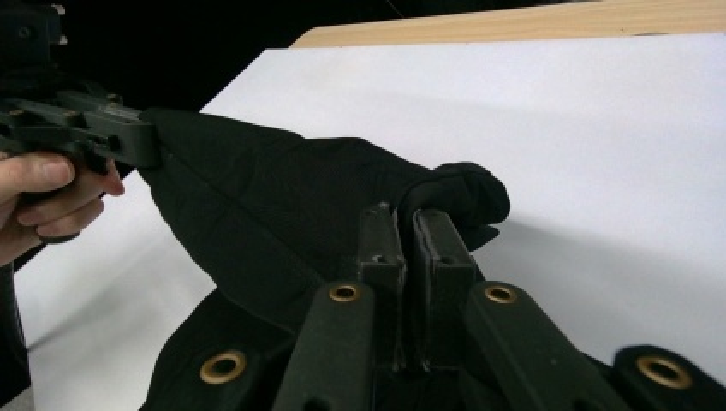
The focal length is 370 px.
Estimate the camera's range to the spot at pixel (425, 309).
7.8 centimeters.

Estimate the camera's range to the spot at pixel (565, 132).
25.4 centimeters.

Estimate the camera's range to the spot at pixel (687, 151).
20.7 centimeters.

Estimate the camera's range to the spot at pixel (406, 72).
40.0 centimeters.

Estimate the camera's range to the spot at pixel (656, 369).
5.3 centimeters.

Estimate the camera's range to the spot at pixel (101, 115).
19.4 centimeters.

